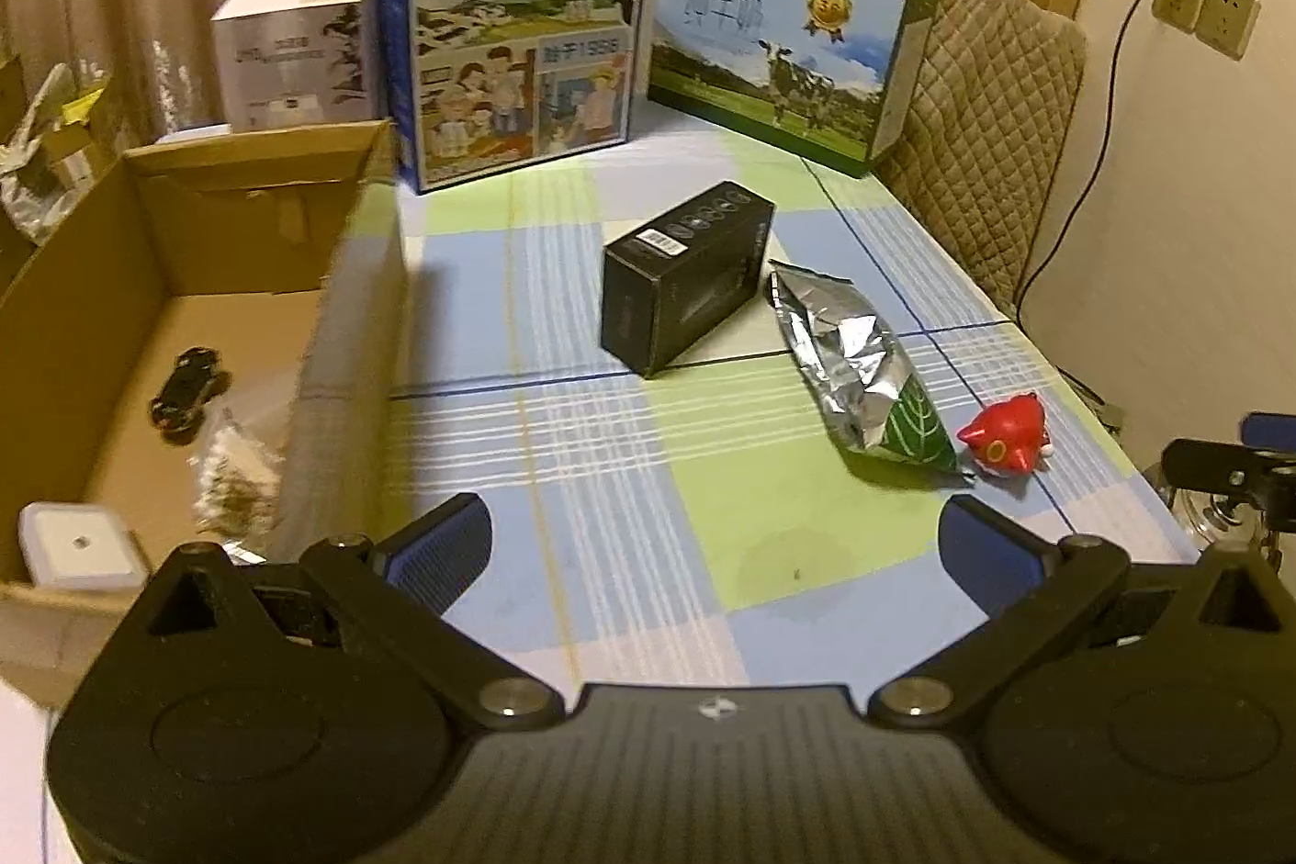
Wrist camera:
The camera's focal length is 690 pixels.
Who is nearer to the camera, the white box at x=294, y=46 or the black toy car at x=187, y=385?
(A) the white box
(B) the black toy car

B

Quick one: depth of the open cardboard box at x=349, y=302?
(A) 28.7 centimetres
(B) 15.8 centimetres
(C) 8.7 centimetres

A

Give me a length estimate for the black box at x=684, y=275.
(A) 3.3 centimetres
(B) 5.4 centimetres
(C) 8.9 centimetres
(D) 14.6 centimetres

D

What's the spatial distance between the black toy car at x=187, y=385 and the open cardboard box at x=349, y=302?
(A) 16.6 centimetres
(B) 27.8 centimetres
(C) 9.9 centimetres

A

